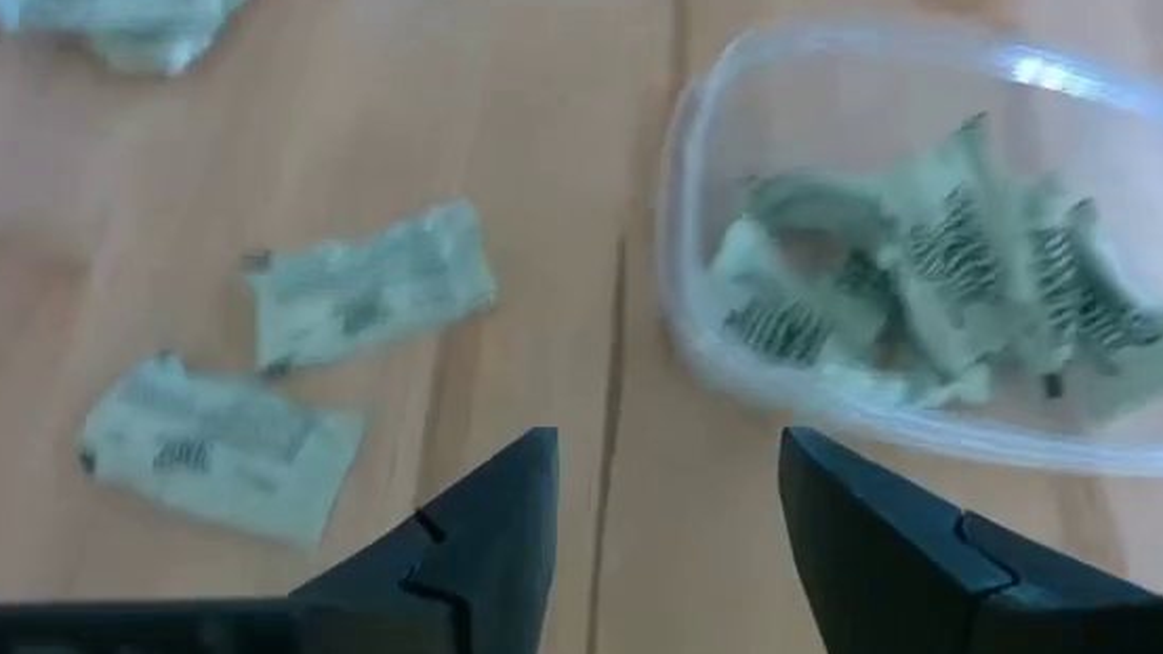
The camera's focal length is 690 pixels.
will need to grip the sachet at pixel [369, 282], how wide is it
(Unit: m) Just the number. 0.027
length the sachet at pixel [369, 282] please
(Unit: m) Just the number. 0.057
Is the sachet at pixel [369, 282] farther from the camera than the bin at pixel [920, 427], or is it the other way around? sachet
